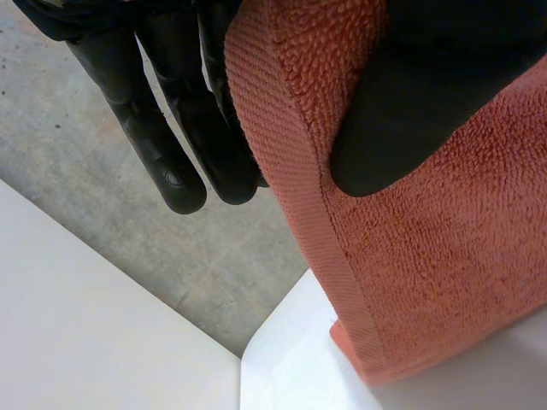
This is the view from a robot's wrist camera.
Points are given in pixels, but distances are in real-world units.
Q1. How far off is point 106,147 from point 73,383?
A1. approx. 36.3 cm

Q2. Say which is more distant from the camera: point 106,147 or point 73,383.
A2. point 106,147

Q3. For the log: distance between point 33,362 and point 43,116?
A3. approx. 39.6 cm

